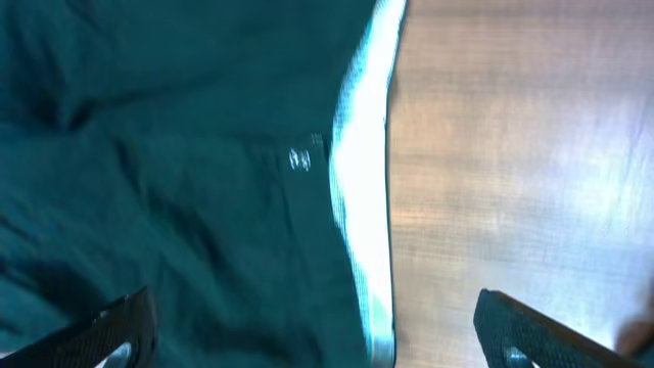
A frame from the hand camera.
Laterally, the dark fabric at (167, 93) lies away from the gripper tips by 13.5 cm to the left.
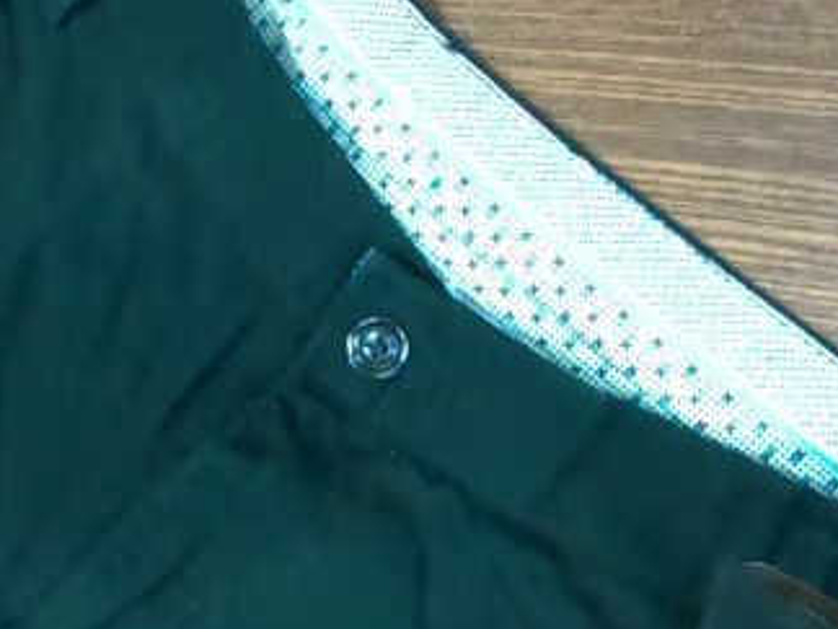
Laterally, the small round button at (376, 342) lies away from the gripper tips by 1.4 cm to the right.
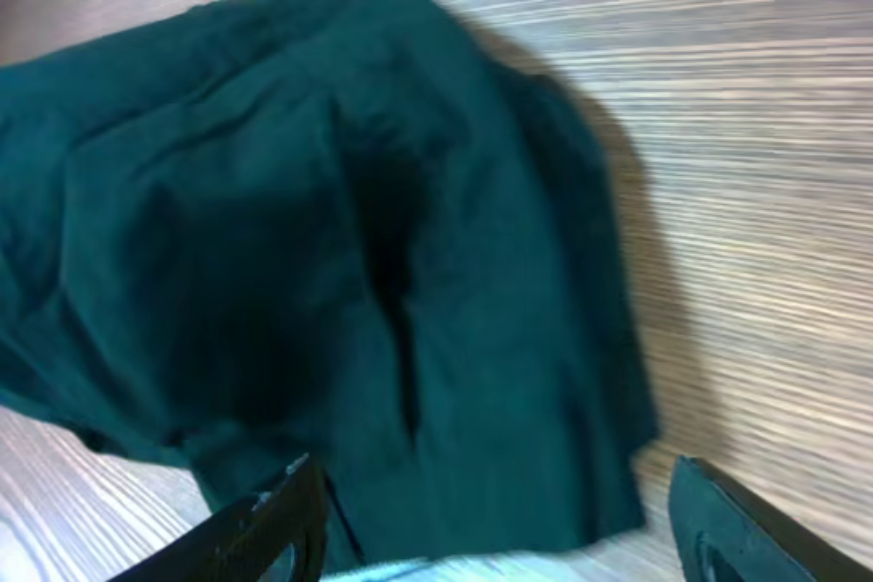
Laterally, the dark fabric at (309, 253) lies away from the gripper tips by 7.4 cm to the left.
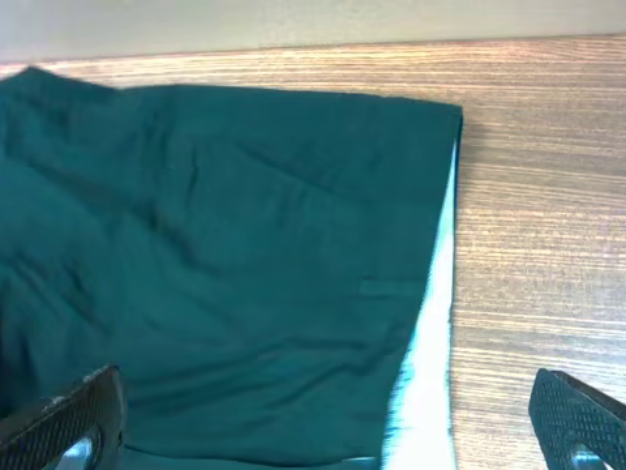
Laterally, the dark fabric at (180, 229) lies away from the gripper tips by 12.0 cm to the left.
